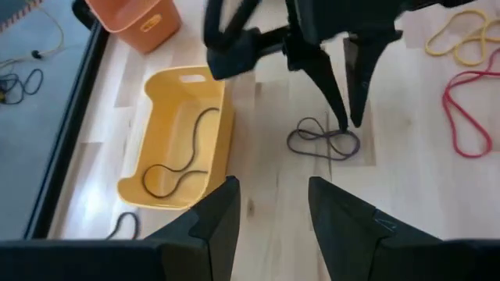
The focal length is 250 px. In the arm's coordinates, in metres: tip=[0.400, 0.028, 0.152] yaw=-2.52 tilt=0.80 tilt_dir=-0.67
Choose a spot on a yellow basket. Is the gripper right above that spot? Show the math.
Yellow basket: pixel (178, 136)
Spot straight below the gripper: (307, 224)
Offset right in the picture ≈ -0.149 m
Offset up in the picture ≈ 0.109 m
Picture right, in the arm's axes = (cos(yaw), sin(yaw)) = (cos(-2.52), sin(-2.52)) = (-0.813, -0.582)
Picture up, in the arm's axes = (-sin(yaw), cos(yaw)) = (0.582, -0.813)
Move = offset right × picture right + offset up × picture up = -0.149 × (-0.813, -0.582) + 0.109 × (0.582, -0.813) = (0.185, -0.002) m
Goal = tip + move = (0.400, 0.028) + (0.185, -0.002) = (0.585, 0.026) m
Distance to move = √(0.185² + (-0.002)²) = 0.185 m
Lined up (within 0.02 m)? 0.185 ≥ 0.02, so no
